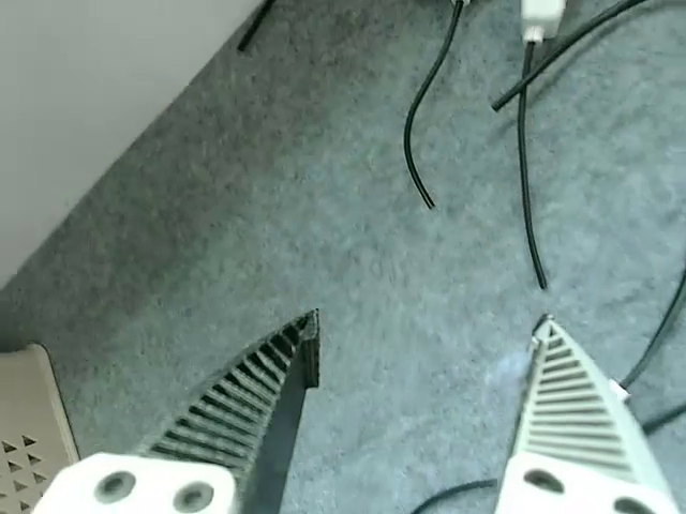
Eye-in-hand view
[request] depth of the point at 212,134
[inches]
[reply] 13.9 in
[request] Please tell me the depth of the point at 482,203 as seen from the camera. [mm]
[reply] 272 mm
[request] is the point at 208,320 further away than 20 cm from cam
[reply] yes
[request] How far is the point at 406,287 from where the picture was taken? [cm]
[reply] 28.9 cm
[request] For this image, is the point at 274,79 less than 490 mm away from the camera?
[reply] yes
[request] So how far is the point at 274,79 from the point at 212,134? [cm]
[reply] 6.1 cm
